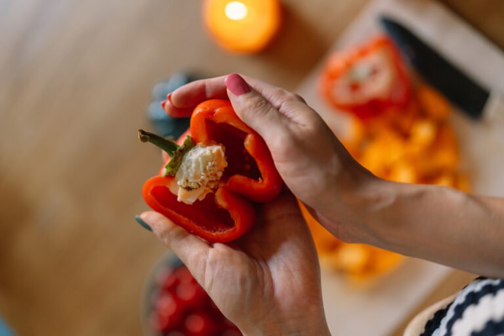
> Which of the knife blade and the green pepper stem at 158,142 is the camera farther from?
The knife blade, it's more distant.
